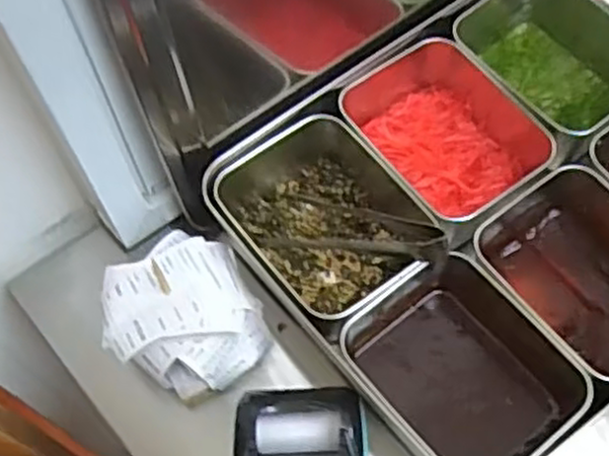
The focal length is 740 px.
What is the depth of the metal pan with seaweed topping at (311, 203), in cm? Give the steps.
Edge pixels: (258, 146), (387, 285)
Physical span ≈ 13.1 cm
Span in pixels = √((387 − 258)² + (285 − 146)²) = 190 px
Depth = focal length × physical span / span in pixels = 740 × 13.1 / 190 = 51.0 cm
